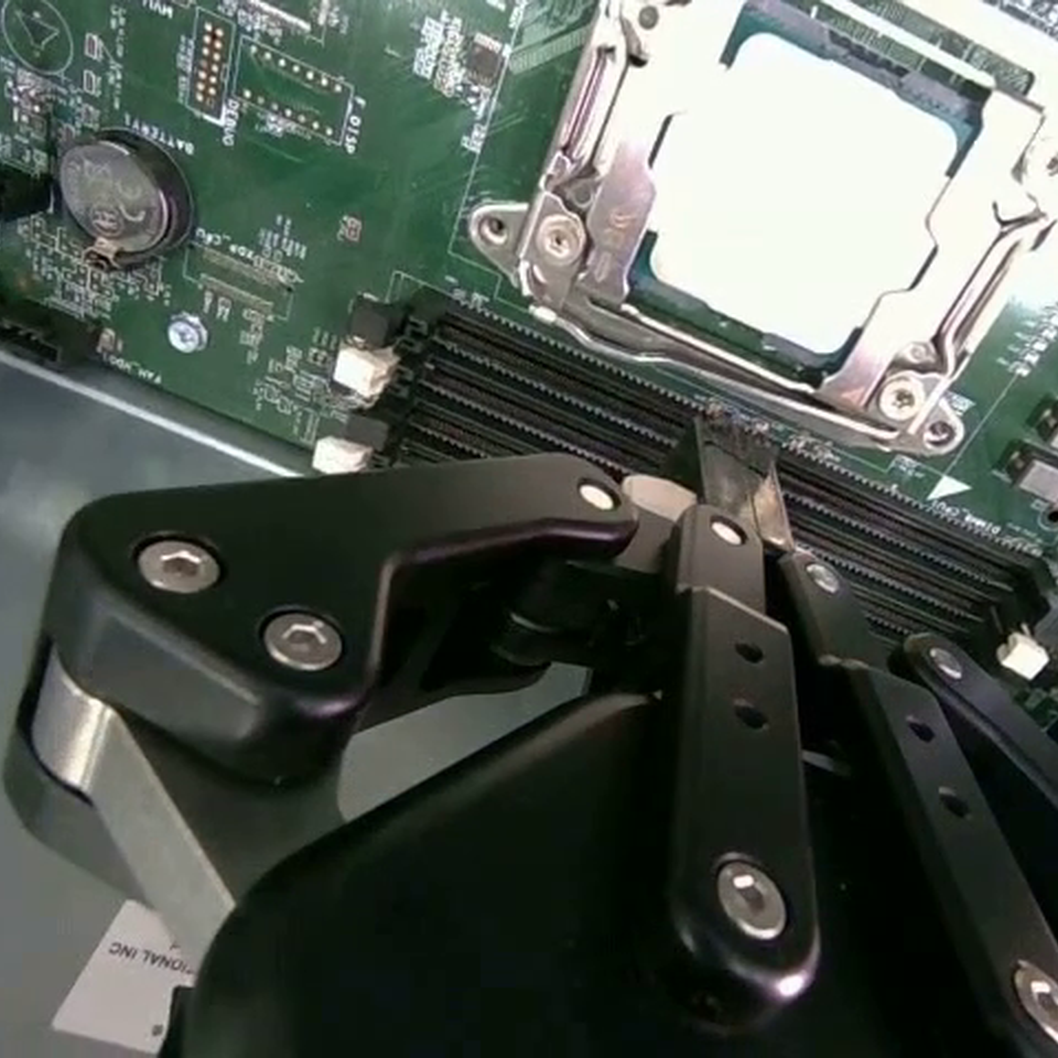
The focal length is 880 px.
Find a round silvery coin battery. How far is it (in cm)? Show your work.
Position in the image: (117, 197)
Edge pixels: (73, 220), (178, 168)
Span in pixels = √((178 - 73)² + (220 - 168)²) = 117 px
True span ≈ 2.3 cm
Depth = focal length · true span / span in pixels = 880 · 2.3 / 117 = 17.3 cm
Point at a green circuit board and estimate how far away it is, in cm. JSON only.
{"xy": [285, 113], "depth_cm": 15.3}
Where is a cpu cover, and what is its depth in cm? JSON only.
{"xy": [702, 344], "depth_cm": 16.2}
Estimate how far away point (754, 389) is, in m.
0.168
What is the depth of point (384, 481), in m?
0.097
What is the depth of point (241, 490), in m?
0.086
